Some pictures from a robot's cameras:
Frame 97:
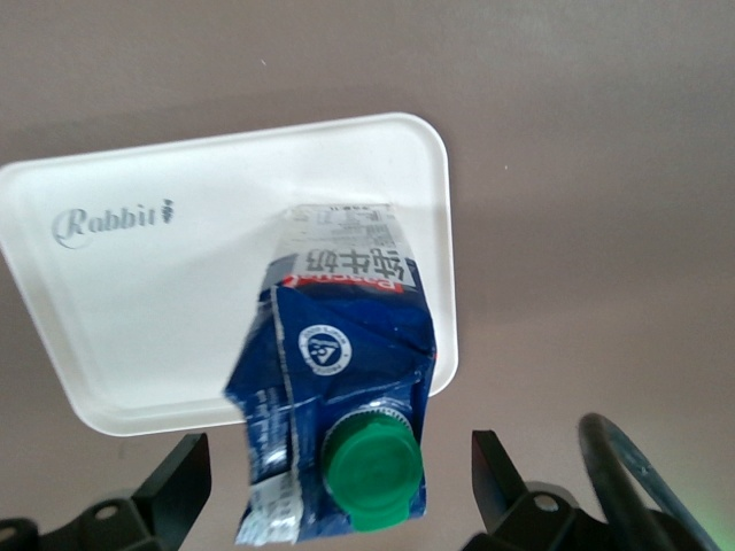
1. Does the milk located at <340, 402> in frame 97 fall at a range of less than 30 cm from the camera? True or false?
True
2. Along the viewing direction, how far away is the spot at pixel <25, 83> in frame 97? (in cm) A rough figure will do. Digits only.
27
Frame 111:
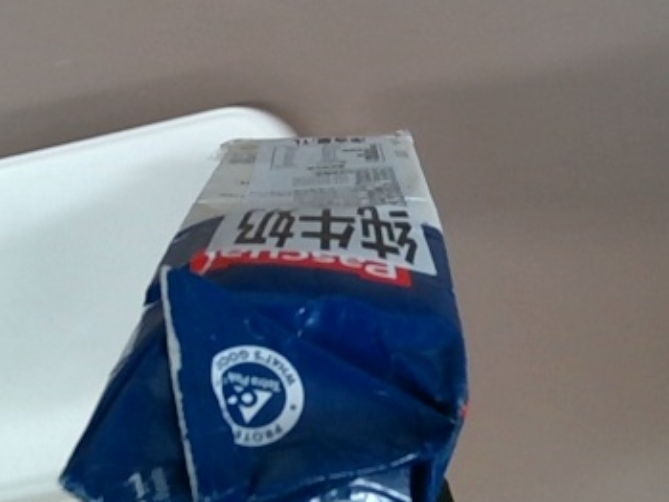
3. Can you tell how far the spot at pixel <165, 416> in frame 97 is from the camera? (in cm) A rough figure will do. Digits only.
36
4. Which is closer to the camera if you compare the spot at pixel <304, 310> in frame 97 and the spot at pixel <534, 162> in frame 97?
spot at pixel <304, 310> in frame 97
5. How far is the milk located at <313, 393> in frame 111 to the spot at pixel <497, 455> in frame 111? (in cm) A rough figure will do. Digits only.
37
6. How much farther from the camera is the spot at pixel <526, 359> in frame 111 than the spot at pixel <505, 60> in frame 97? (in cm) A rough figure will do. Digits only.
16
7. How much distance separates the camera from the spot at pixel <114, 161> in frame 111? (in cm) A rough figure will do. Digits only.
39
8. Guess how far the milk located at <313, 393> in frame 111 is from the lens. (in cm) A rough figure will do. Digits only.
13
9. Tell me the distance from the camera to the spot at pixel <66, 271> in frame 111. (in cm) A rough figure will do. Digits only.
41
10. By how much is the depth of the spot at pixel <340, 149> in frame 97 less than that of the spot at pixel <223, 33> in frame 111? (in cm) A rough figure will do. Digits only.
9
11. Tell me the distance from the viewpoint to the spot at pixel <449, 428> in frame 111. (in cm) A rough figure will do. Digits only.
13
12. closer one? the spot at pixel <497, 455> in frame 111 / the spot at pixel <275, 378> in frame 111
spot at pixel <275, 378> in frame 111
